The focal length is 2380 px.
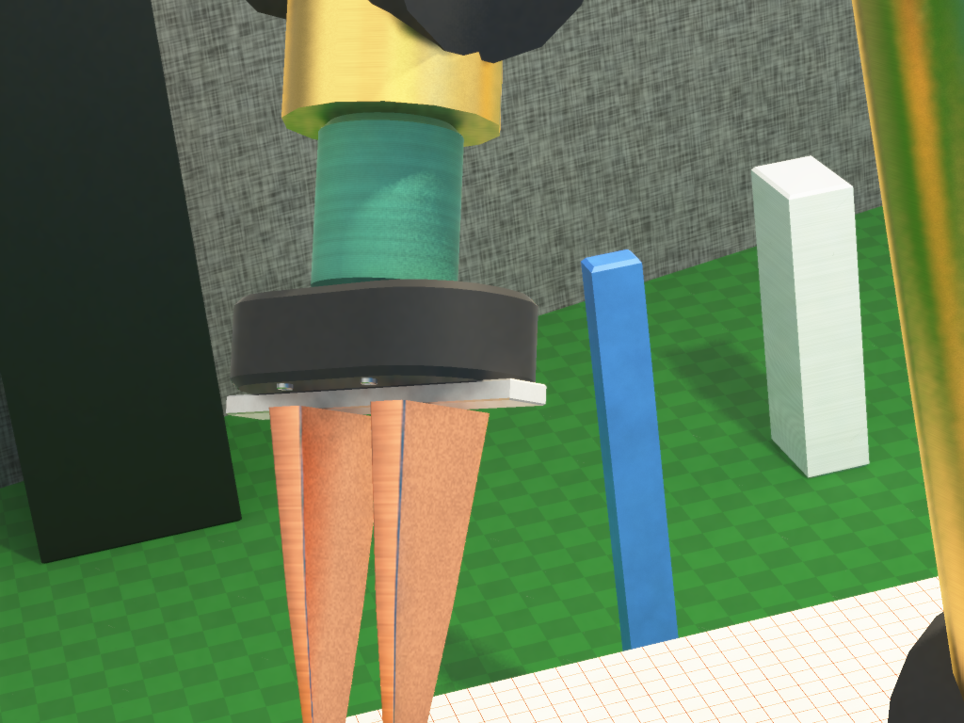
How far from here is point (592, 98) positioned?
3542 millimetres

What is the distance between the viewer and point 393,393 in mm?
688

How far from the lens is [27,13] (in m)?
2.780

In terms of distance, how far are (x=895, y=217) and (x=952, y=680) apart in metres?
0.205

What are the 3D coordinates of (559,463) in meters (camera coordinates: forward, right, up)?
(3.131, 0.102, -0.134)

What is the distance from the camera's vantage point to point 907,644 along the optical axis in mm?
1214

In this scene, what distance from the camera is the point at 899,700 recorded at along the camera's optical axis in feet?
3.037

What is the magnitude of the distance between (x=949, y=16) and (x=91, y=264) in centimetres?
224.5

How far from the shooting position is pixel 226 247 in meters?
3.323

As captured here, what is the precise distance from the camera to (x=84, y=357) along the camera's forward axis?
2949mm

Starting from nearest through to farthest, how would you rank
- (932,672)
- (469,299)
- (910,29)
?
(469,299)
(910,29)
(932,672)

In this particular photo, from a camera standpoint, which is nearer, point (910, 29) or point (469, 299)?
point (469, 299)

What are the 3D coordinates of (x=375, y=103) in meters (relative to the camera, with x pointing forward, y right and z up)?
(0.683, -0.031, 0.074)

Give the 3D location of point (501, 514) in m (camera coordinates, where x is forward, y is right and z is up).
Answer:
(3.016, 0.024, -0.194)

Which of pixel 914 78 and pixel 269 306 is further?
pixel 914 78

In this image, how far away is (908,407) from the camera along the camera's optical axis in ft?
10.383

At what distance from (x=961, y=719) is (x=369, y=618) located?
193.7 cm

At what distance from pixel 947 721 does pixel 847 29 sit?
2927 millimetres

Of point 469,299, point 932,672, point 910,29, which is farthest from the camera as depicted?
point 932,672

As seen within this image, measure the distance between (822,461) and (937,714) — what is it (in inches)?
82.72

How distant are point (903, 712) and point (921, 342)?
175 millimetres

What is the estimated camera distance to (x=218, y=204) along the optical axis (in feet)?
10.820

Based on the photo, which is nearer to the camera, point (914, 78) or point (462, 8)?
point (462, 8)
